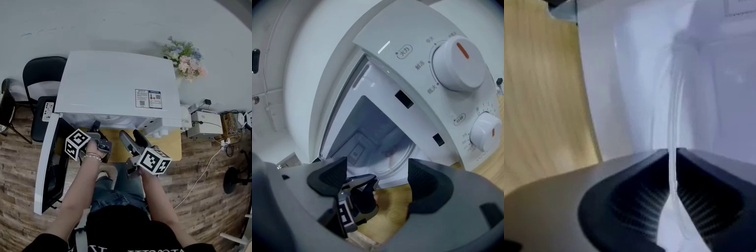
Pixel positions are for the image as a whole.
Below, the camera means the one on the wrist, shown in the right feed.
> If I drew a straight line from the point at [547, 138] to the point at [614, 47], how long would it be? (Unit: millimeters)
about 69mm
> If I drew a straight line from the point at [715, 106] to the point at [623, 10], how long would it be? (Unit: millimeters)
about 292mm
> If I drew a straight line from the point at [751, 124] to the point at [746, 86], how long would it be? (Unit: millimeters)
about 80mm
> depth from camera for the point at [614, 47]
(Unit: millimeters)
about 79mm
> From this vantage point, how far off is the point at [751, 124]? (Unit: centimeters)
about 26.9cm
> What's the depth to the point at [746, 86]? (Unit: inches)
about 9.8in
